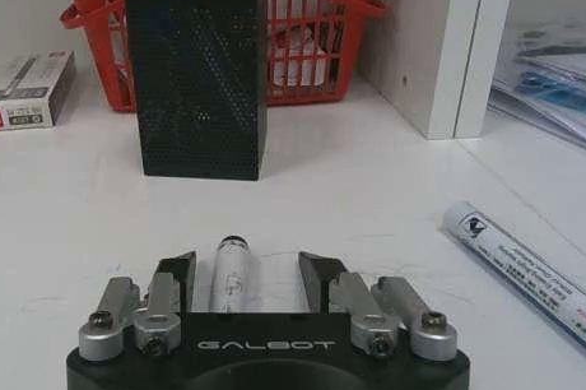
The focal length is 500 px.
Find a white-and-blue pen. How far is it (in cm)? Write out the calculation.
Position in the image: (536, 286)
Edges: (537, 307), (564, 275)
Apparent span = √((564 - 537)² + (307 - 275)²) = 42 px
Physical span ≈ 1.6 cm
Depth = focal length · physical span / apparent span = 500 · 1.6 / 42 = 19.0 cm
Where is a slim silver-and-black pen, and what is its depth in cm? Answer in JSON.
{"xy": [231, 278], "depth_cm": 20.8}
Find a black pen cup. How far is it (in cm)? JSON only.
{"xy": [201, 74], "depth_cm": 26.8}
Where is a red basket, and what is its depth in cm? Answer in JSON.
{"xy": [320, 13], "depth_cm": 36.5}
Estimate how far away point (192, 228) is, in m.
0.26
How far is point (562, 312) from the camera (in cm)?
18.6
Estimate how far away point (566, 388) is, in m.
0.17
